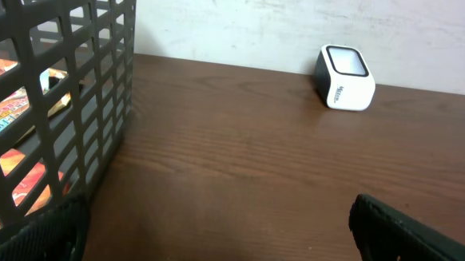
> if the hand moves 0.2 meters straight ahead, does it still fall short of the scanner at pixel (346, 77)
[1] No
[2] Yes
2
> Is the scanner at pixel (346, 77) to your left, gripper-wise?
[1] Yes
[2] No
2
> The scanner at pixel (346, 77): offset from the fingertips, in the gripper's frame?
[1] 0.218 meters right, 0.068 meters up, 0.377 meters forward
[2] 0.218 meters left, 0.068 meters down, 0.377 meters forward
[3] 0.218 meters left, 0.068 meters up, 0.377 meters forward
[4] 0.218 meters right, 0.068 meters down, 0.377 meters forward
4
